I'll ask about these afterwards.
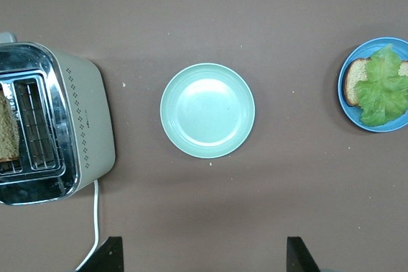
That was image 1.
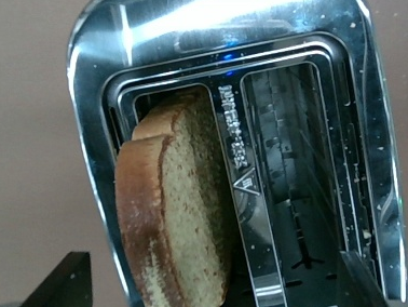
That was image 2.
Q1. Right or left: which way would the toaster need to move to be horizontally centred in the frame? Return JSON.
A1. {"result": "left"}

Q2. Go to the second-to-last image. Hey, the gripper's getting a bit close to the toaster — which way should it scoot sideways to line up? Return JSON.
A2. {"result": "left"}

